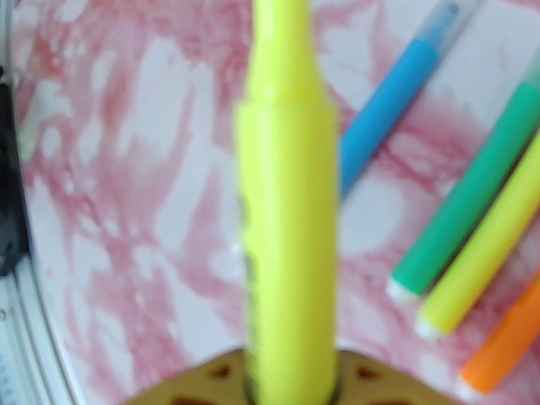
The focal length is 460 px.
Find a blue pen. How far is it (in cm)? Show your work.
Position in the image: (462, 0)
Edge pixels: (386, 74), (416, 96)
Size in pixels = sqrt((416 - 386)^2 + (96 - 74)^2) = 37 px
Actual size ≈ 1.6 cm
Distance from the camera = focal length * actual size / size in pixels = 460 * 1.6 / 37 = 19.9 cm
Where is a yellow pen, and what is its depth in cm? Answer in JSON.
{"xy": [489, 246], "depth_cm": 15.1}
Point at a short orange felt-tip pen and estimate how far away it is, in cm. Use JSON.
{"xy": [528, 316], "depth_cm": 13.7}
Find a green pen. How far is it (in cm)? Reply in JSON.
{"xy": [462, 210], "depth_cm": 16.0}
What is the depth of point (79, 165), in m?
0.289
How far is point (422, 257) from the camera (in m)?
0.161
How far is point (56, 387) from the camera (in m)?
0.248
